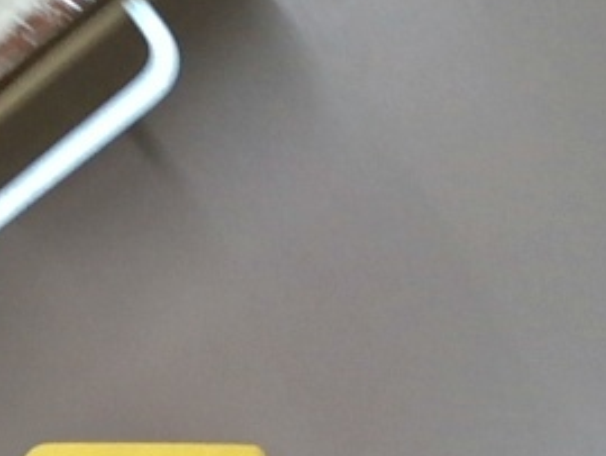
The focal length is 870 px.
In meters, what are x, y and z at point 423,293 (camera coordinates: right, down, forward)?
(0.062, 0.035, 0.471)

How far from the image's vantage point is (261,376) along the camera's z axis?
465 millimetres

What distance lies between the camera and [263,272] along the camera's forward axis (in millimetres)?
462

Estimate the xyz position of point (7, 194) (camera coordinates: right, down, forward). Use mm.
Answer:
(-108, -12, 309)

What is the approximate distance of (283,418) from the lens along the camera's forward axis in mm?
468

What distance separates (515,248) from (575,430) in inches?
4.15

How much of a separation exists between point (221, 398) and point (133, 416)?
0.049 m

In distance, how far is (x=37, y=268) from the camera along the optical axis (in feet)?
1.478

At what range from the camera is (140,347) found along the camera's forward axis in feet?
1.503

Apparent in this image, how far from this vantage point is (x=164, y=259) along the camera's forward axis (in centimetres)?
45.7

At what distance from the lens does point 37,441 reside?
1.496 ft

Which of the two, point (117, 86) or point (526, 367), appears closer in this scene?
point (117, 86)

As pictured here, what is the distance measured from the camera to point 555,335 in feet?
1.570

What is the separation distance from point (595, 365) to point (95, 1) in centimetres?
33.6

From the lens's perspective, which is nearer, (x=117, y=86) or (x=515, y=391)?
(x=117, y=86)

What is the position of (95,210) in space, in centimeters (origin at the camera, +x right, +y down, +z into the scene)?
(-11.0, -0.9, 45.2)

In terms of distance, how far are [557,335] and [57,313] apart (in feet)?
0.878

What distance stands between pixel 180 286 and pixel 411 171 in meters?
0.135

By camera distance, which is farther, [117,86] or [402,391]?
[402,391]

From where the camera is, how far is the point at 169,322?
459 mm

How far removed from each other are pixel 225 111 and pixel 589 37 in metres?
0.188
